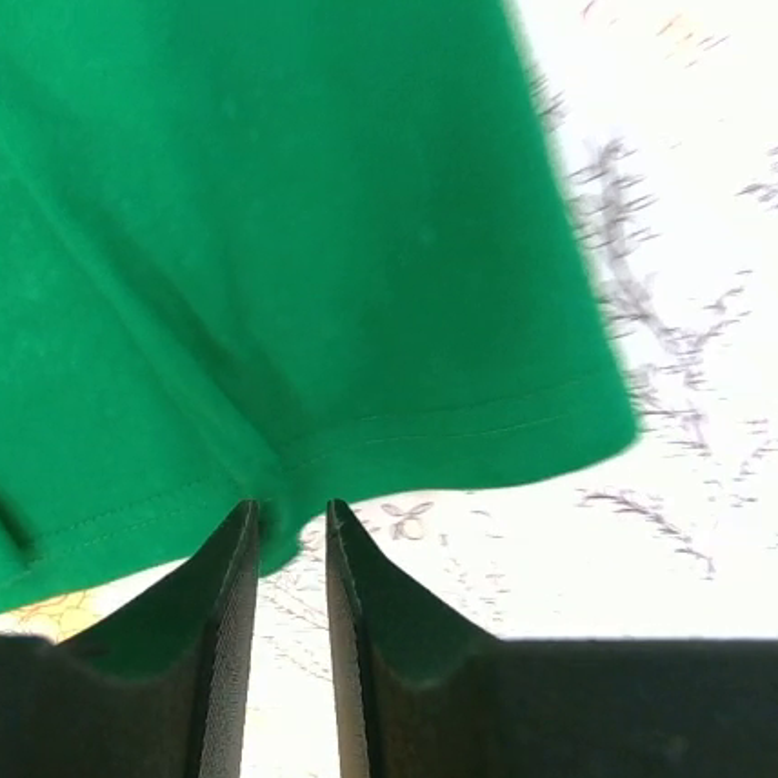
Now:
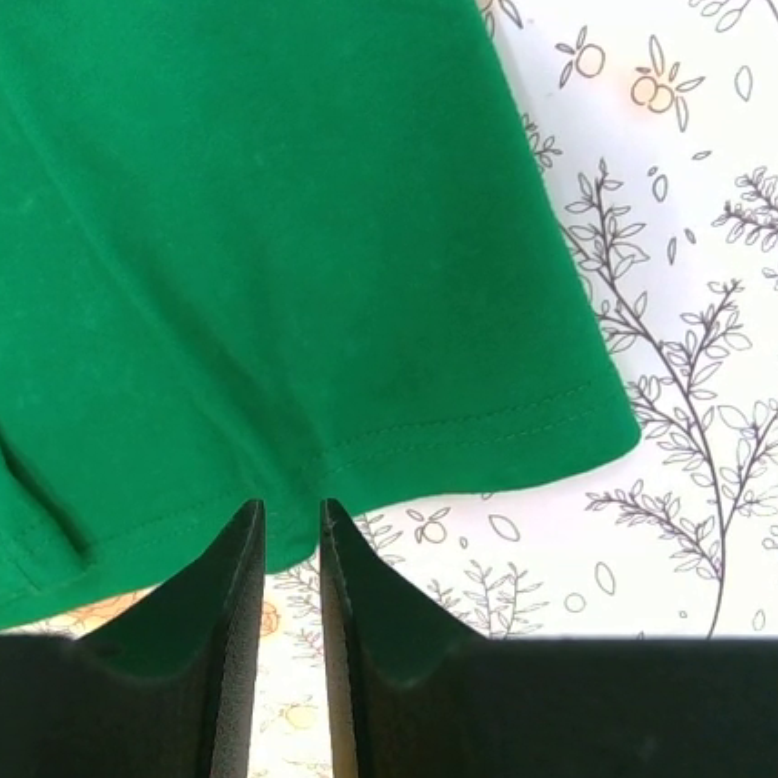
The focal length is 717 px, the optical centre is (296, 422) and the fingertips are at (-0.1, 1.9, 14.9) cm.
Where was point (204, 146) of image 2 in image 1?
[165, 89]
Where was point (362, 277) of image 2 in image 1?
[343, 248]
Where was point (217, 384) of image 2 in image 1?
[180, 364]
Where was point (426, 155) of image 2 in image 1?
[419, 109]
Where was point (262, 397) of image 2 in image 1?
[232, 379]
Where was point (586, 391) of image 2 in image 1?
[584, 382]
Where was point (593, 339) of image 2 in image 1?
[592, 324]
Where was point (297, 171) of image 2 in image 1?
[272, 123]
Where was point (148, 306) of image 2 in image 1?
[99, 275]
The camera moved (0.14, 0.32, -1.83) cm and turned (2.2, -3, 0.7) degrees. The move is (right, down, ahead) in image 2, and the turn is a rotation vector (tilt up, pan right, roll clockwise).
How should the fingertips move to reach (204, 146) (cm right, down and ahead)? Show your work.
Same point in image 1: (165, 89)
Lens distortion: small
Corrected for the turn = (165, 89) rotated by (-2.2, 3, -0.7) degrees = (202, 126)
Parallax in y = 126 - 146 = -20 px
Pixels from centre = 126 - 422 = -296 px
Depth = (focal length * move down - pixels from centre * move ahead) / parallax = (717 * 0.32 - (-296) * (-1.83)) / (-20) = (229.44 - 541.68) / (-20) = -312.24 / (-20) = 15.6 cm
Right of the camera = (x - centre x) * depth / focal length = (204 - 296) * 15.6 / 717 = -2.0 cm
Down from the camera = (y - centre y) * depth / focal length = (146 - 422) * 15.6 / 717 = -6.0 cm
From the fingertips = (right, down, depth) - fingertips = (-2.0, -6.0, 15.6) - (-0.1, 1.9, 14.9) = (-1.9, -7.9, 0.7) cm
Would the fingertips close on that exact spot? no
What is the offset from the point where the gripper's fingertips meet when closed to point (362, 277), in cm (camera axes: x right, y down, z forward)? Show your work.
Same point in image 1: (343, 248)
Lens distortion: small
Corrected for the turn = (343, 248) rotated by (-2.2, 3, -0.7) degrees = (378, 275)
Parallax in x = 378 - 362 = 16 px
Pixels from centre = 378 - 296 = 82 px
Depth = (focal length * move right - pixels from centre * move ahead) / parallax = (717 * 0.14 - 82 * (-1.83)) / 16 = (100.38 - (-150.06)) / 16 = 250.44 / 16 = 15.7 cm
Right of the camera = (x - centre x) * depth / focal length = (362 - 296) * 15.7 / 717 = 1.4 cm
Down from the camera = (y - centre y) * depth / focal length = (277 - 422) * 15.7 / 717 = -3.2 cm
From the fingertips = (right, down, depth) - fingertips = (1.4, -3.2, 15.7) - (-0.1, 1.9, 14.9) = (1.5, -5.1, 0.8) cm
Would the fingertips close on that exact spot? no
